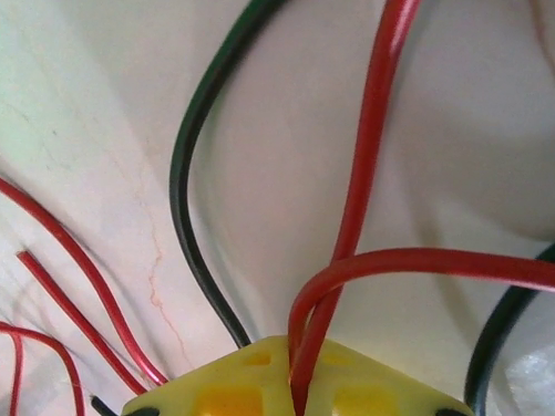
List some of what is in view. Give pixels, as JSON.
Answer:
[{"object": "red wire", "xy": [371, 151]}]

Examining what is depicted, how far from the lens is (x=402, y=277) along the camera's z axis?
7.0cm

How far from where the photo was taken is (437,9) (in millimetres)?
46

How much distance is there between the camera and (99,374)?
0.602 feet

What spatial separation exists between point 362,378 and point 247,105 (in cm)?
4.8

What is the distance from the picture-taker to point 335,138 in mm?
62

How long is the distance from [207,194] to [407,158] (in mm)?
40

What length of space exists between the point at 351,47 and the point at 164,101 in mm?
36

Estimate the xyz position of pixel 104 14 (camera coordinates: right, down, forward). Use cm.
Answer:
(-2.8, -3.1, 7.1)

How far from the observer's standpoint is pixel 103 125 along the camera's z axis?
3.43 inches

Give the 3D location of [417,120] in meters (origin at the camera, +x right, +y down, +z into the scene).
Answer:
(0.018, -0.011, 0.054)

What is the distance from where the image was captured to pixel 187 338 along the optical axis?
0.395 ft

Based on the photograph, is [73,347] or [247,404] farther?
[73,347]

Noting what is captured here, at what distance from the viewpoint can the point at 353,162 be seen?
0.06 metres

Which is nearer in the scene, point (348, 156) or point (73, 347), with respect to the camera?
point (348, 156)

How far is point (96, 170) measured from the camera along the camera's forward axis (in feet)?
0.32
